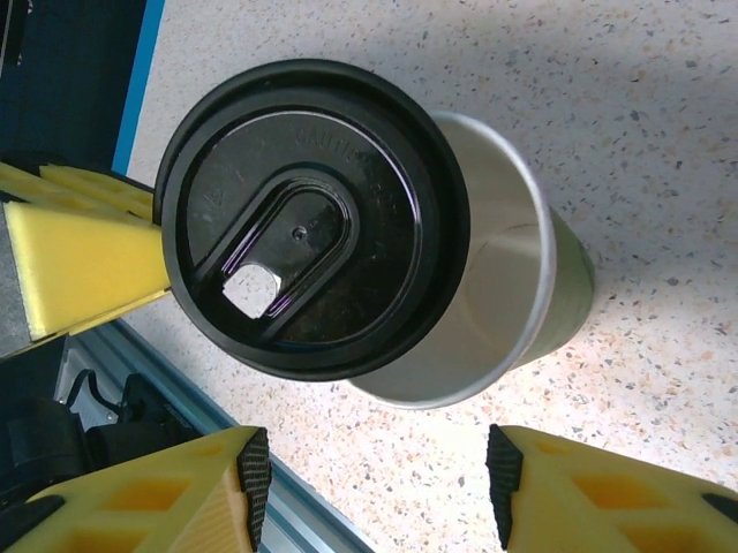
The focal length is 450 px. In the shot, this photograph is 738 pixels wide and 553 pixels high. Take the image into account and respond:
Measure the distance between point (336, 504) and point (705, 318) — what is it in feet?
0.74

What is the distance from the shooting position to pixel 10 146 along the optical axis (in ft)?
1.68

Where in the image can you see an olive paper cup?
[573, 297]

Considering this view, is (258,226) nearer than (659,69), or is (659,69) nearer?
(258,226)

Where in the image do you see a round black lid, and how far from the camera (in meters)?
[306, 219], 0.114 meters

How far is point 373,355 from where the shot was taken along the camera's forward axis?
0.11 meters

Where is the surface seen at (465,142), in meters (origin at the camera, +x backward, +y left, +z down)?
(-0.136, -0.028, -0.042)

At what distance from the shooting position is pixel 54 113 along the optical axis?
533mm

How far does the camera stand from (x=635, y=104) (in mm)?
196

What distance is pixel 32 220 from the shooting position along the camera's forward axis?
0.11 meters

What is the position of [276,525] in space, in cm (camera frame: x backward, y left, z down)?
(-31.6, 6.7, 17.3)

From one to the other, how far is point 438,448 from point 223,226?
0.18 metres

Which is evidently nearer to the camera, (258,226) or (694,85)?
(258,226)

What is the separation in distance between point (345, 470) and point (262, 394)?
93mm

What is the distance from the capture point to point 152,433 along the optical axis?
1.228 ft

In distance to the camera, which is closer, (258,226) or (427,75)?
(258,226)

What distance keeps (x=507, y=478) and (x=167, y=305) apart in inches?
16.76

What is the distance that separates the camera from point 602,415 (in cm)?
19.3

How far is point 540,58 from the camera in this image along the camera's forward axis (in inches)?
8.89
